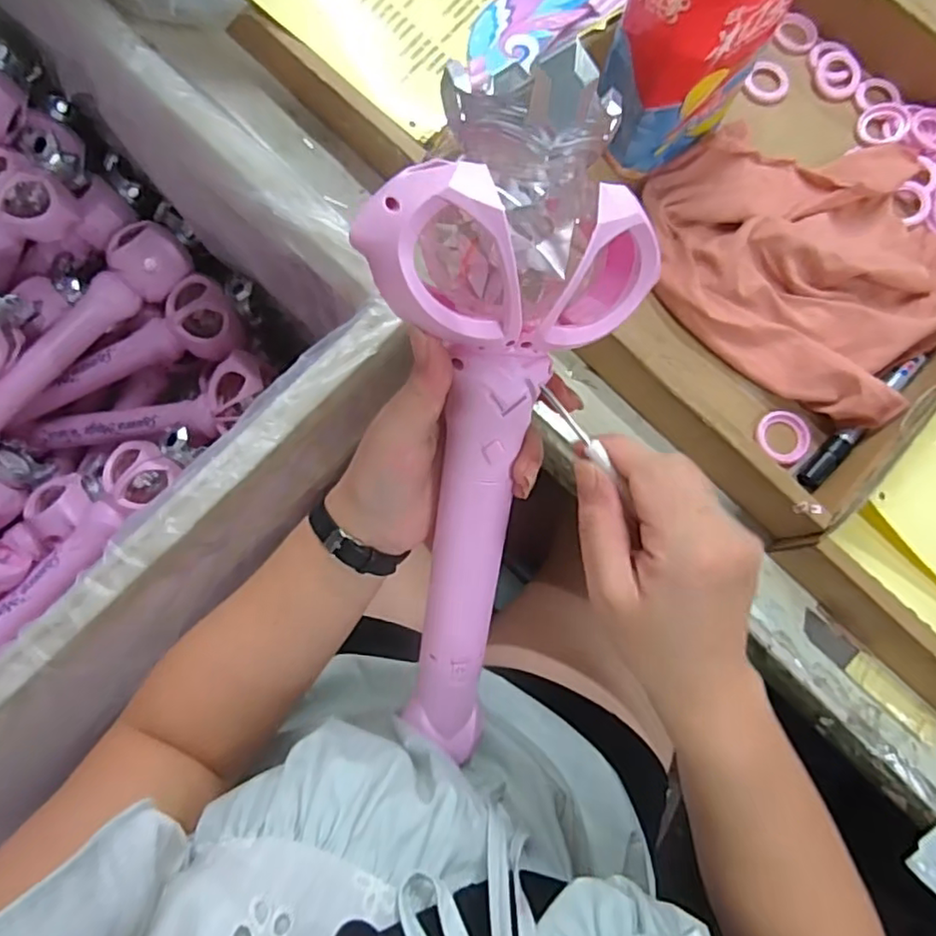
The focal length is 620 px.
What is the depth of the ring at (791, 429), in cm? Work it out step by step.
Edges: (754, 436), (812, 436)
Real size ≈ 4.1 cm
Apparent size = 812 - 754 = 58 px
Distance from the camera = focal length × real size / apparent size = 620 × 4.1 / 58 = 43.8 cm
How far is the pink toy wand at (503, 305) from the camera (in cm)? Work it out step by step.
Edges: (577, 41), (460, 761)
Real size ≈ 34.9 cm
Apparent size = √((577 - 460)² + (761 - 41)²) = 729 px
Distance from the camera = focal length × real size / apparent size = 620 × 34.9 / 729 = 29.7 cm
